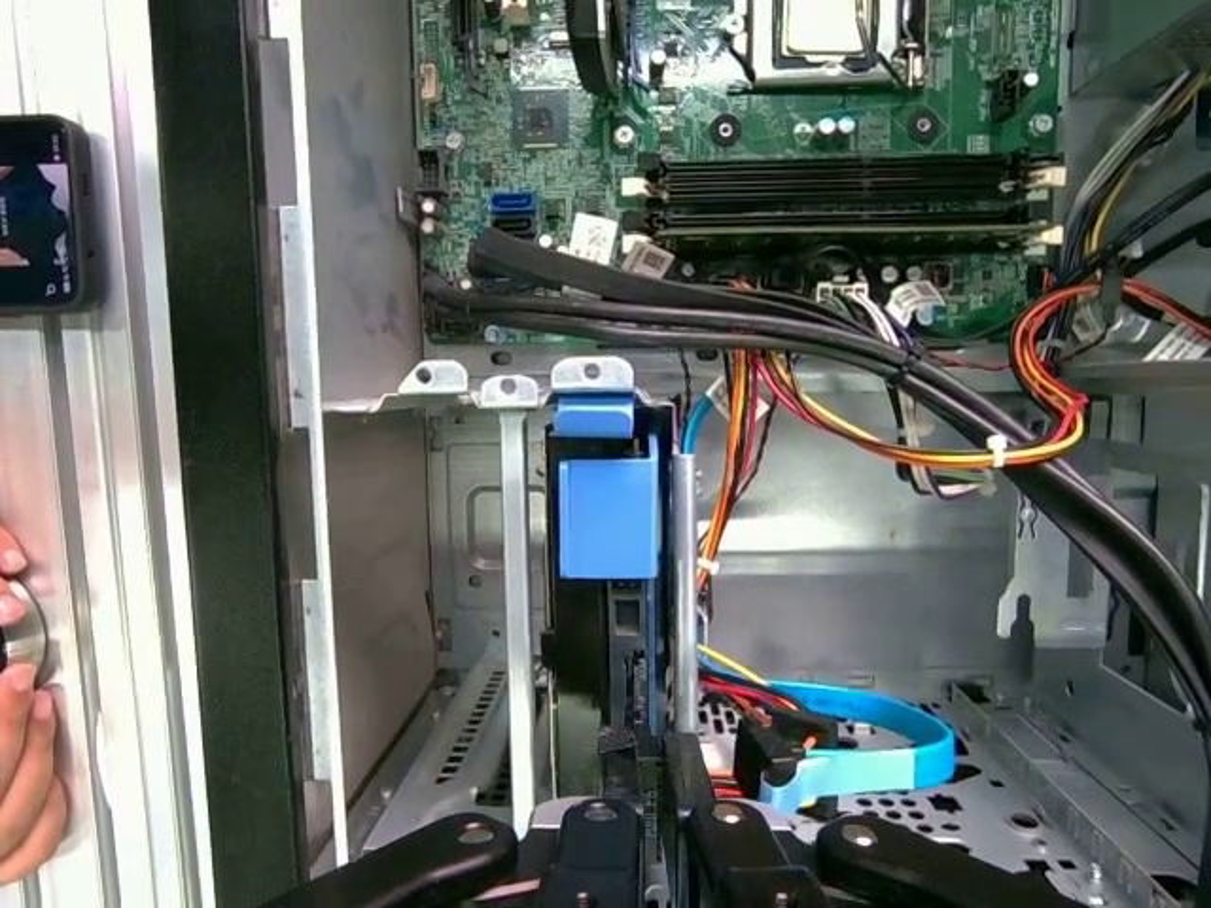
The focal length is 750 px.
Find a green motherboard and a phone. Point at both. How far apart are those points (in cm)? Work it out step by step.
Green motherboard: pixel (506, 118), depth ≈ 28.8 cm
Phone: pixel (48, 256), depth ≈ 30.8 cm
Gap in the image plane ≈ 19.9 cm
Depth gap = 30.8 − 28.8 = 2.0 cm
Straight-line distance = √(gap in the image plane² + depth gap²) = √(19.9² + 2.0²) = 20.0 cm
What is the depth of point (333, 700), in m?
0.159
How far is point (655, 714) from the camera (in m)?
0.172
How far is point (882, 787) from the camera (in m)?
0.141
